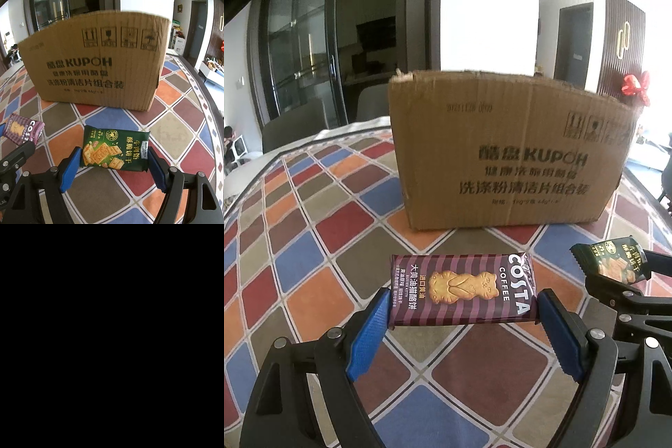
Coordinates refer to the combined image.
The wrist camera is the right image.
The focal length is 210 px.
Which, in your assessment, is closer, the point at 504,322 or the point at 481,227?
the point at 504,322

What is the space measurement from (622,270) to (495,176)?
5.46 inches

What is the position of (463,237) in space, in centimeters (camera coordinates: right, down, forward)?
(1.6, 1.4, 21.8)

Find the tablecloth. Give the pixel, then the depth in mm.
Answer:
(306, 248), 218 mm

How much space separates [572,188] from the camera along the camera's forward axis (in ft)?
0.597

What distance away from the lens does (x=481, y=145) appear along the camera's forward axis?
0.154 meters

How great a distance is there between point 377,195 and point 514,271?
0.224 m

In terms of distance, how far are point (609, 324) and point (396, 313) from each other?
0.587 ft

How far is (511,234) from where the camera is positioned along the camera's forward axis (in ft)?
0.715

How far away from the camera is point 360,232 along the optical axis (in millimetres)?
232

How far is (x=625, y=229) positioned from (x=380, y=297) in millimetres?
298

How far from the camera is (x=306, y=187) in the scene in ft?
1.051

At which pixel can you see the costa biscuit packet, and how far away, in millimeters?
(463, 291), 109 millimeters

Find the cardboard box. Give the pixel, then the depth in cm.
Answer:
(503, 151), 15.8 cm

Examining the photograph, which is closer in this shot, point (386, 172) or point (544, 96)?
point (544, 96)

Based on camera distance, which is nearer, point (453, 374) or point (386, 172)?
point (453, 374)

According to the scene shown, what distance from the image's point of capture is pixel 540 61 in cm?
261.9

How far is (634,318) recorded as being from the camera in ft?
0.227

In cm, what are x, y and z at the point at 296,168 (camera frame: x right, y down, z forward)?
(-35.7, -13.2, 39.2)

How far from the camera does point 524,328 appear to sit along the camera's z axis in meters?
0.145
